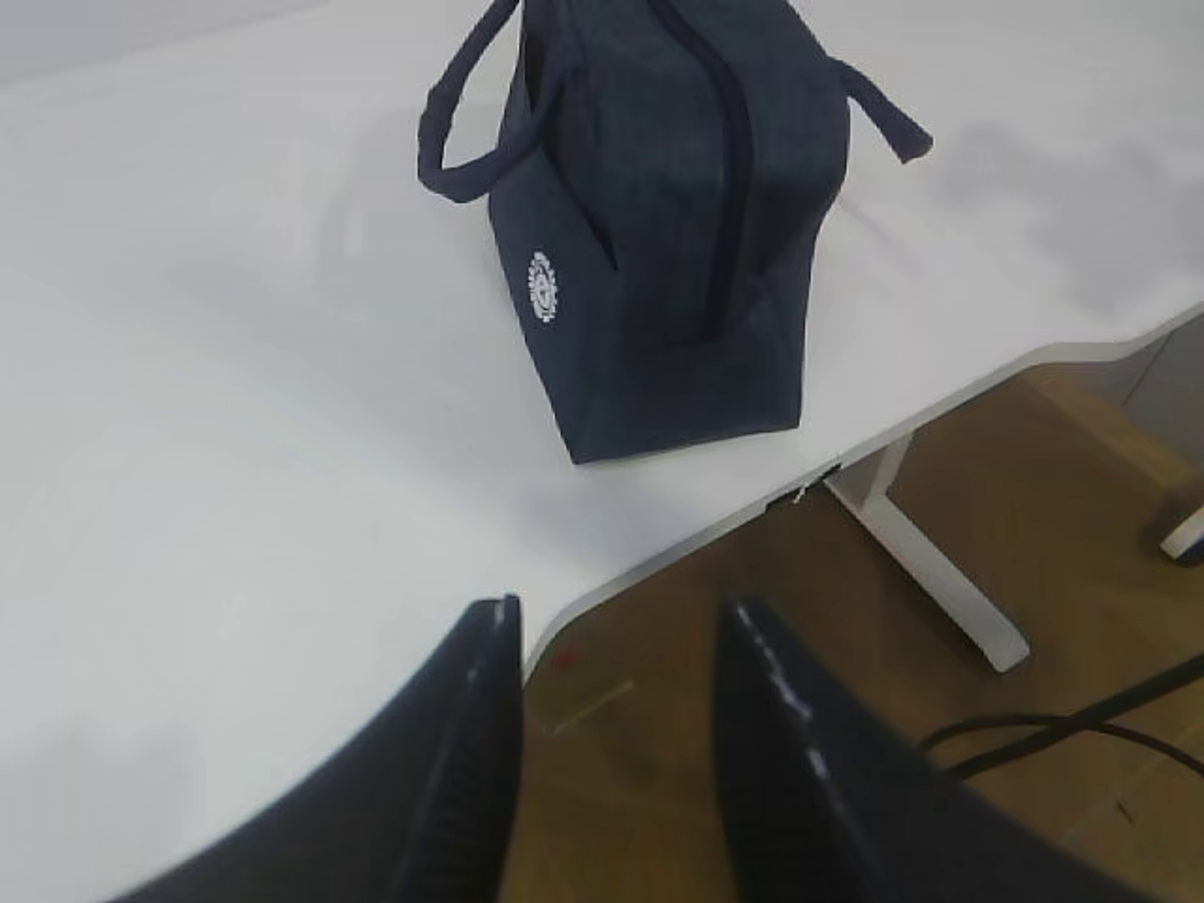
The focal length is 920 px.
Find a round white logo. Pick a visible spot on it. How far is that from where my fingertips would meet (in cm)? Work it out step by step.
Where the fingertips would meet: pixel (623, 694), depth ≈ 12.0 cm
Round white logo: pixel (540, 277), depth ≈ 44.4 cm
Forward = object depth - fingertip depth = 44.4 - 12.0 = 32.4 cm
Right of the fingertips ≈ -3.2 cm
Down from the fingertips ≈ -10.4 cm
Total distance = √(forward² + right² + down²) = √(32.4² + (-3.2)² + (-10.4)²) = 34.2 cm
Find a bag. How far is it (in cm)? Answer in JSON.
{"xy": [663, 177], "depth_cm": 33.8}
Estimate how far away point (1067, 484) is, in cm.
131.3
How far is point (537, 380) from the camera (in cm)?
48.6
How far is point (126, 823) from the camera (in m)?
0.344
